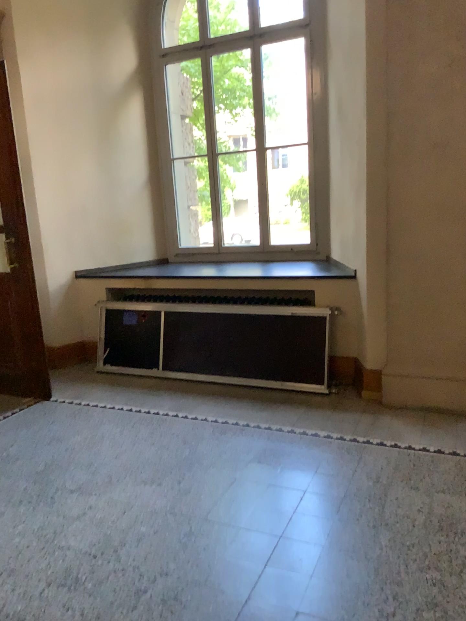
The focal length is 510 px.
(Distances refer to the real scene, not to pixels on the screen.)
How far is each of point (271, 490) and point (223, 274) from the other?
2.29m

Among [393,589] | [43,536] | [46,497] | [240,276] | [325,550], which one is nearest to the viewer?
[393,589]

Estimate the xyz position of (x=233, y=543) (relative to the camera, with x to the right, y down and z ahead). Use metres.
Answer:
(0.00, 1.08, 2.32)

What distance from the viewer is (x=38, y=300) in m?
4.90

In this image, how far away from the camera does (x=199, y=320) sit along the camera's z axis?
4516 millimetres

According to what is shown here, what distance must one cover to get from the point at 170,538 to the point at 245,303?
2.46 meters

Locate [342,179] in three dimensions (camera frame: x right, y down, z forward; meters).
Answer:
(0.86, -0.96, 3.98)

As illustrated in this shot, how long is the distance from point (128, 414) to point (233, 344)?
106cm

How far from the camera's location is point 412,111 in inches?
129

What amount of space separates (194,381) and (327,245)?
1648mm

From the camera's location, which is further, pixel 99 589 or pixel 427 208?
pixel 427 208

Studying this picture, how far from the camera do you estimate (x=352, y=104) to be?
3.67m

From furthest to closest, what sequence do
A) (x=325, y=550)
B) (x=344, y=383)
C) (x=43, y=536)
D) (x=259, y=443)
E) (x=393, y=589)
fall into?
(x=344, y=383) > (x=259, y=443) > (x=43, y=536) > (x=325, y=550) > (x=393, y=589)

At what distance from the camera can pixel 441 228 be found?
10.9ft

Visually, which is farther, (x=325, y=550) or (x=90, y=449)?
(x=90, y=449)

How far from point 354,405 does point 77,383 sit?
2.45m

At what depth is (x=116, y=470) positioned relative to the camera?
9.92 feet

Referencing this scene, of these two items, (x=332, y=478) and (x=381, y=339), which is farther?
(x=381, y=339)

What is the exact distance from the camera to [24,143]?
410 centimetres

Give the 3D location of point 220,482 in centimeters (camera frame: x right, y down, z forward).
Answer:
(-6, 99, 283)

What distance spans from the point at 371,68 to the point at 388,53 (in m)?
0.13

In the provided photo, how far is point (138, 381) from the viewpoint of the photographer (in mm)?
4637

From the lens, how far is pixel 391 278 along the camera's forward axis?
360 centimetres
